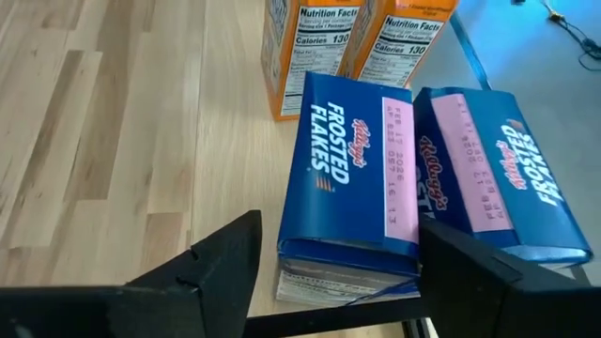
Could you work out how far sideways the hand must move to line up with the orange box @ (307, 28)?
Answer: Left: 1.0 cm
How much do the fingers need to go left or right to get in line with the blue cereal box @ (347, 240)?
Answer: Right: 0.1 cm
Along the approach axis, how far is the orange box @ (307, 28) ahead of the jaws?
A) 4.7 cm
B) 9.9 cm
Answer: B) 9.9 cm
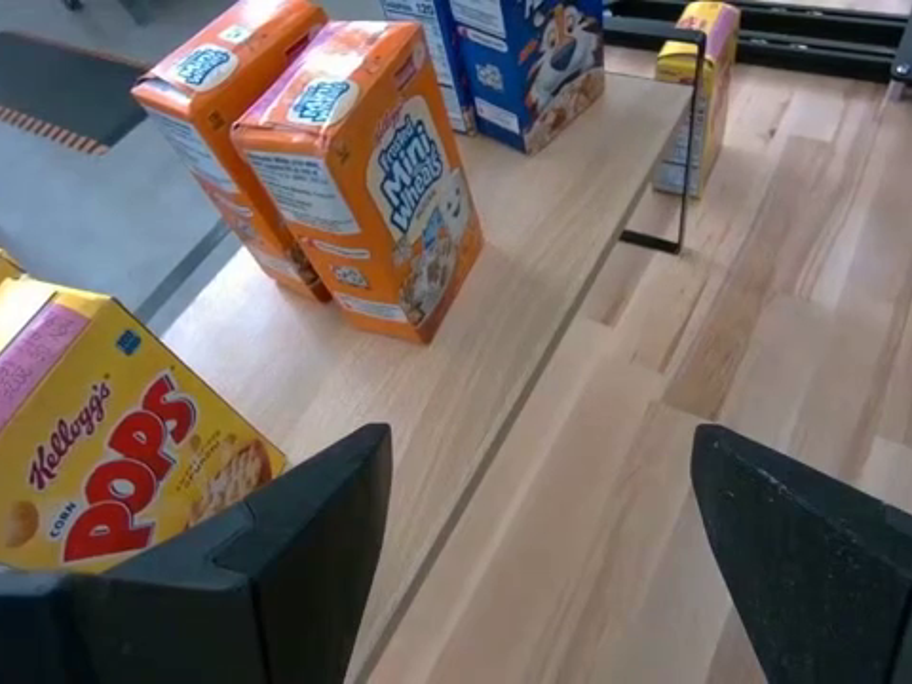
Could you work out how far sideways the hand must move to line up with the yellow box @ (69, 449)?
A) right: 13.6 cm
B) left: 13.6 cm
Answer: B) left: 13.6 cm
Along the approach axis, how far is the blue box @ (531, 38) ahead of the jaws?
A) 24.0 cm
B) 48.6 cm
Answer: A) 24.0 cm
